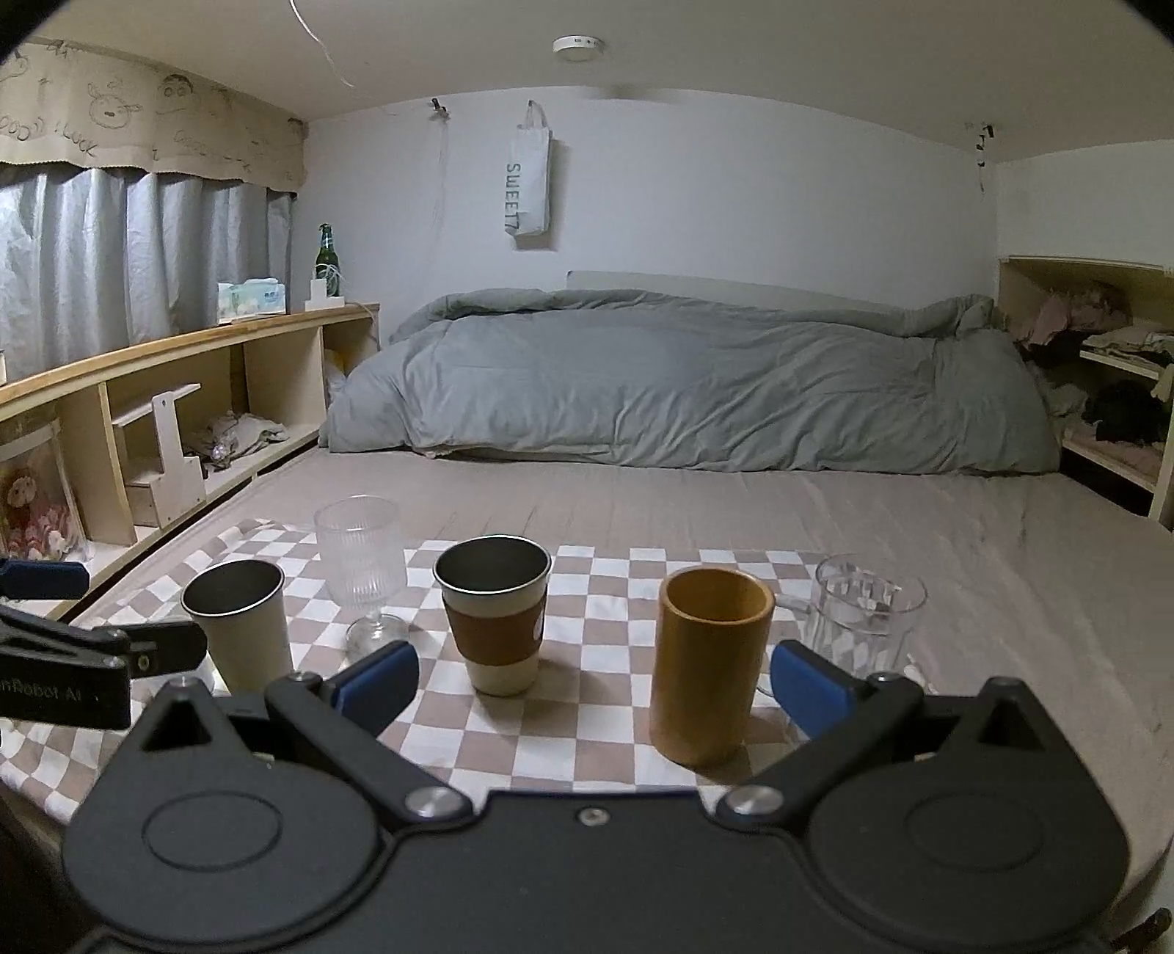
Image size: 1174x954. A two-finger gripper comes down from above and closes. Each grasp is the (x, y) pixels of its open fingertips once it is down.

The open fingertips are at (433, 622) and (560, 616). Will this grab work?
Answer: Yes

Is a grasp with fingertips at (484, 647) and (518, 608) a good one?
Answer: No

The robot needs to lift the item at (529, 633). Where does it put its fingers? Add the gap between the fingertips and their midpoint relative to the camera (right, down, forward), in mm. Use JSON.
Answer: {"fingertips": [[431, 622], [559, 621]], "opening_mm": 89, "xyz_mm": [-71, 77, 364]}

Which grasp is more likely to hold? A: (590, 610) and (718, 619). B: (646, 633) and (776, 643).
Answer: B

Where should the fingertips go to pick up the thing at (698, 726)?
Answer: [[640, 623], [781, 644]]

